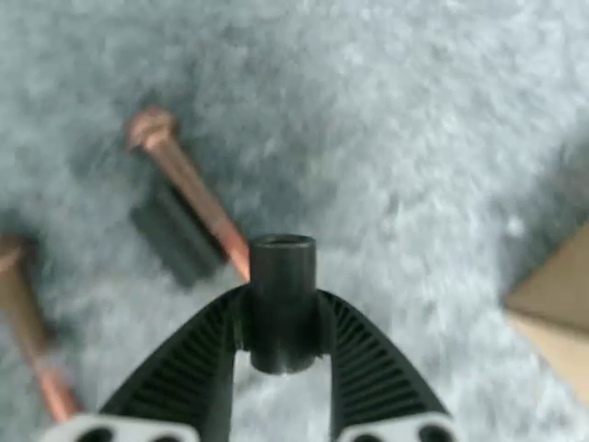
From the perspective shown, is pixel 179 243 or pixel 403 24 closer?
pixel 179 243

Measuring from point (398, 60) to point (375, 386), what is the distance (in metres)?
0.121

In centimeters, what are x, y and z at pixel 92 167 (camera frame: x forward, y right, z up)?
(14.2, -7.3, 1.9)

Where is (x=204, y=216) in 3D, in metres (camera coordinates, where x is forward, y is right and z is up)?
(0.137, -0.033, 0.002)

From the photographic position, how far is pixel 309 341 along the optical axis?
4.40 inches

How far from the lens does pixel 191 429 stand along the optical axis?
0.241 ft

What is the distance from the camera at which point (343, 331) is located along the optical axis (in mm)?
106

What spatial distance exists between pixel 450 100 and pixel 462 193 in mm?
36

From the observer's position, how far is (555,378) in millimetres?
167

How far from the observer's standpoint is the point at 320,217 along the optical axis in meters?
0.154

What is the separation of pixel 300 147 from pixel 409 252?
0.057m

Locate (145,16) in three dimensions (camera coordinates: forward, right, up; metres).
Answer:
(0.144, -0.055, 0.071)

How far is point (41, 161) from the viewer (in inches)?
5.50

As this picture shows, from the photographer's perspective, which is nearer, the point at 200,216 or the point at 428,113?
the point at 200,216

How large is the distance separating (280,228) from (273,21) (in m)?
0.075

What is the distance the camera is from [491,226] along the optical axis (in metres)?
0.163

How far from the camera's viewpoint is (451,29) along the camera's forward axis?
0.160 m

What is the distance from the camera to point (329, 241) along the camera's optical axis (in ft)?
0.506

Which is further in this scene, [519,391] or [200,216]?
[519,391]

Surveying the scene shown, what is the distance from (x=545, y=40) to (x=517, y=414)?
149 mm

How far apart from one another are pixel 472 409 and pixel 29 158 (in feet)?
0.605
